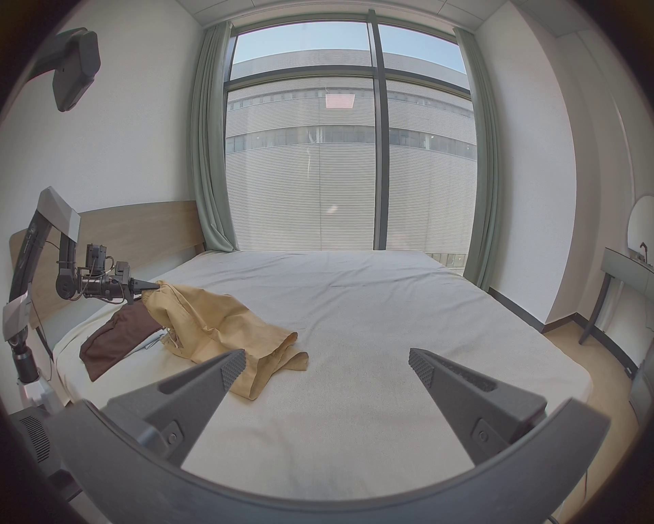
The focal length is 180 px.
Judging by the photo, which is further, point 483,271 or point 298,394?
point 483,271

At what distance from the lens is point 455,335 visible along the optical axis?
44.3cm

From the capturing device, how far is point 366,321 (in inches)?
21.78

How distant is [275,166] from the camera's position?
1.41 m

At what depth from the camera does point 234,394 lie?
30.0 cm

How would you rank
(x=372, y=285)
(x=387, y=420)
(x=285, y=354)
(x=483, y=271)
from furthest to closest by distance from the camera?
(x=483, y=271) → (x=372, y=285) → (x=285, y=354) → (x=387, y=420)

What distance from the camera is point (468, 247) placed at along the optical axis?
1.45 m

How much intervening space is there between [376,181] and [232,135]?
4.587 feet

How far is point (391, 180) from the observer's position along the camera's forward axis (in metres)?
1.34

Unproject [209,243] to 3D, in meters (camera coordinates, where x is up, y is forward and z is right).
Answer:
(0.168, 1.376, -1.032)

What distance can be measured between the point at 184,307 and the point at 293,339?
0.32 m

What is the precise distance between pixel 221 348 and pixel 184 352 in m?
0.11

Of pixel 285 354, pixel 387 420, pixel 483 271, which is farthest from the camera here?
pixel 483 271

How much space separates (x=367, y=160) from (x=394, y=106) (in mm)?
564

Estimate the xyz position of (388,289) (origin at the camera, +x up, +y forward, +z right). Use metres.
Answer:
(-0.124, 0.772, 0.280)

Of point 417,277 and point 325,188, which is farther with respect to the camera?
point 325,188

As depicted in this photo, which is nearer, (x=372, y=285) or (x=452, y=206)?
(x=372, y=285)

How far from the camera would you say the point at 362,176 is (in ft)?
4.68

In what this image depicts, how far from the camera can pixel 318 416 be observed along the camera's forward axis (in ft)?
0.88

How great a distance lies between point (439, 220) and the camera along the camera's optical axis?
1409 millimetres

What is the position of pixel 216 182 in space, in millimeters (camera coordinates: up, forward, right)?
(664, 1243, -917)

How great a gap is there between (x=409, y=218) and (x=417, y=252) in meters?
0.31

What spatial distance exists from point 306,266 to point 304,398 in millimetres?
825
